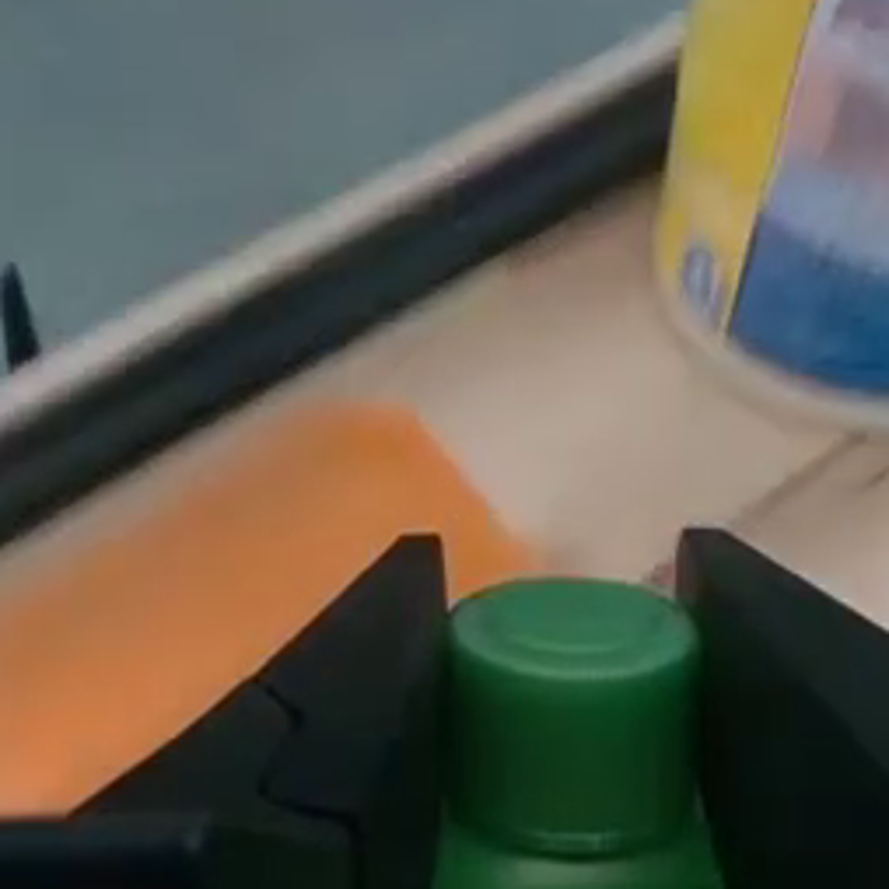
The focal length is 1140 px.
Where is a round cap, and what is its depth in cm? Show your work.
Location: (572, 645)
Opposite edges: (567, 855), (574, 583)
Size in the image = √((574 - 567)² + (855 - 583)²) = 272 px
True size ≈ 2.1 cm
Distance = focal length × true size / size in the image = 1140 × 2.1 / 272 = 8.8 cm
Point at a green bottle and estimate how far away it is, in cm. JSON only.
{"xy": [579, 887], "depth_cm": 8.5}
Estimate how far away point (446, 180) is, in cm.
31.6
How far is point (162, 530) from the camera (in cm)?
28.1
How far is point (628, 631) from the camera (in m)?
0.090
